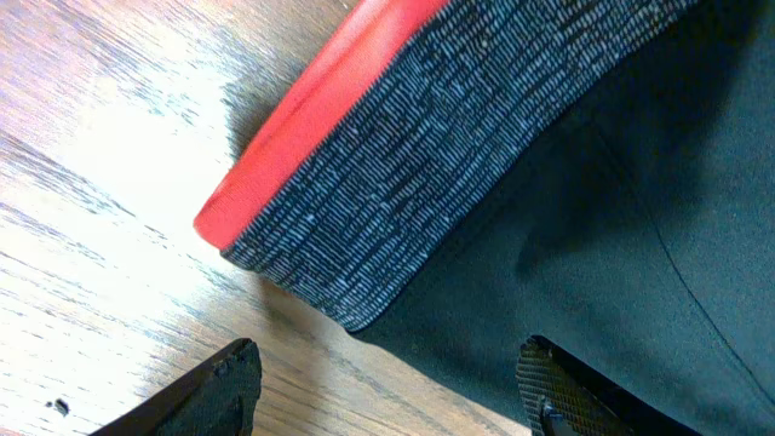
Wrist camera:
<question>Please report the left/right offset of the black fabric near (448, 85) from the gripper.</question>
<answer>12 millimeters to the right</answer>
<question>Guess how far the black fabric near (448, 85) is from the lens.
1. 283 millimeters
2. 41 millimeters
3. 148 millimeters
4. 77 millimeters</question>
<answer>4.</answer>
